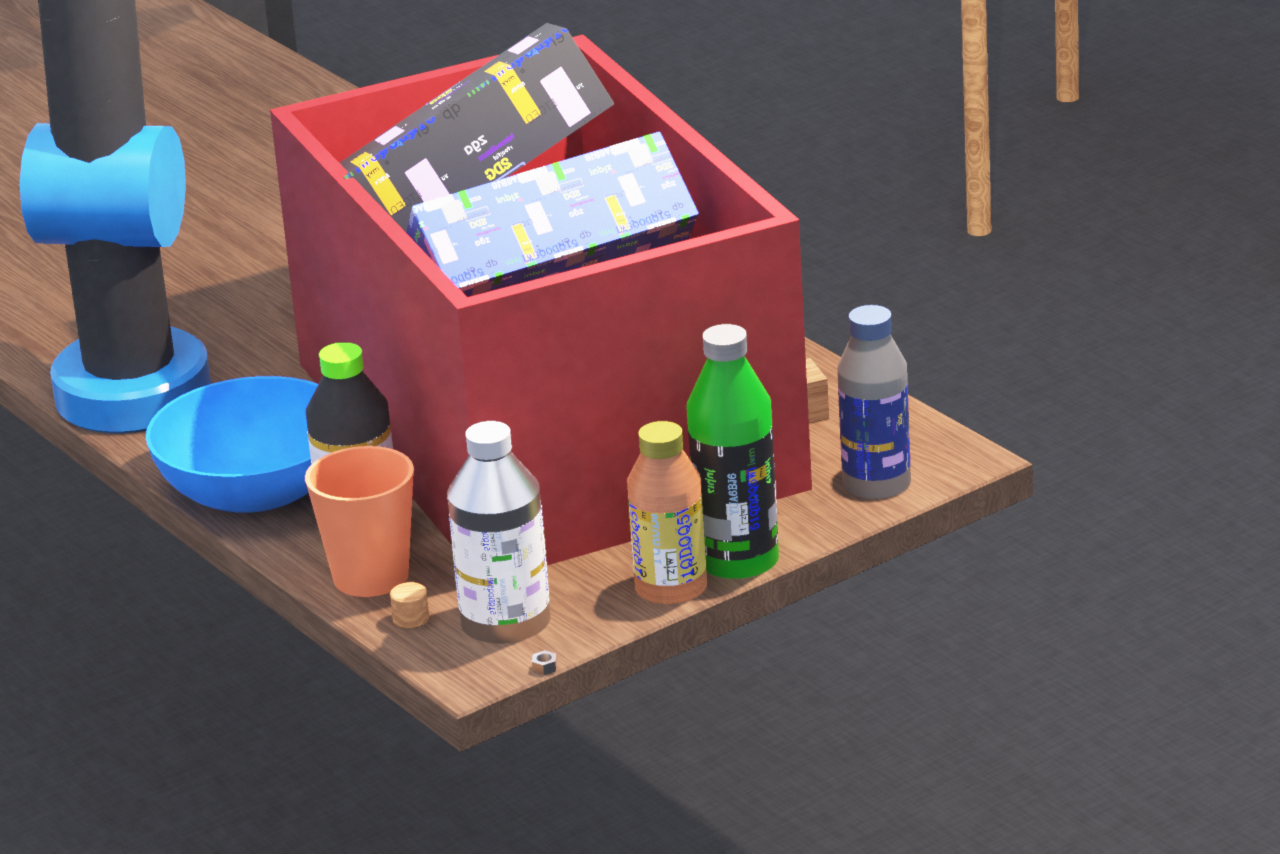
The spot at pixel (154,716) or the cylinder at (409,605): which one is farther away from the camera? The spot at pixel (154,716) sits farther back.
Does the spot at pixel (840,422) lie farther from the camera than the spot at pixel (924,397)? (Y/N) N
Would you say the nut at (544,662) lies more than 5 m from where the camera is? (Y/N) N
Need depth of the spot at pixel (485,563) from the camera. Around 2.75 m.
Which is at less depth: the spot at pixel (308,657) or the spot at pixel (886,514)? The spot at pixel (886,514), I think.
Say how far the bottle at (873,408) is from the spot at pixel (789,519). The distance is about 0.10 m.
